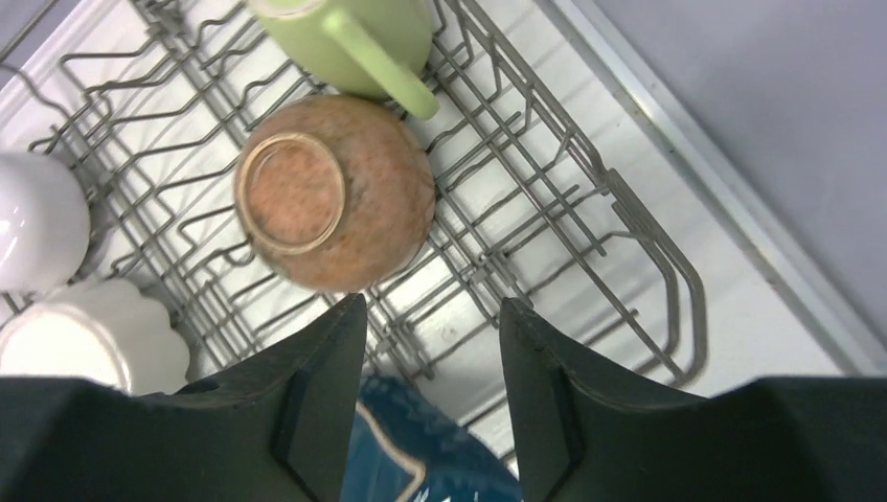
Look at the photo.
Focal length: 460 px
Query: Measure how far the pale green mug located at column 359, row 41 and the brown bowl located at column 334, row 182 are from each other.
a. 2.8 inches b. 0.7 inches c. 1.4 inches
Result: a
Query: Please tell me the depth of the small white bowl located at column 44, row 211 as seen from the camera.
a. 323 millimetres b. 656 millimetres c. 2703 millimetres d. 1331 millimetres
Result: a
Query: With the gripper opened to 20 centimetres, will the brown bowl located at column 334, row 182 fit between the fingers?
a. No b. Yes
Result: b
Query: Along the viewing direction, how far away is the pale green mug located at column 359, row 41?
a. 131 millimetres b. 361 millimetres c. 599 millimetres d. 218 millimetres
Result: d
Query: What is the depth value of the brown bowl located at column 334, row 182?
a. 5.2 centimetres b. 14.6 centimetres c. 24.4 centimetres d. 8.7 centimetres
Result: c
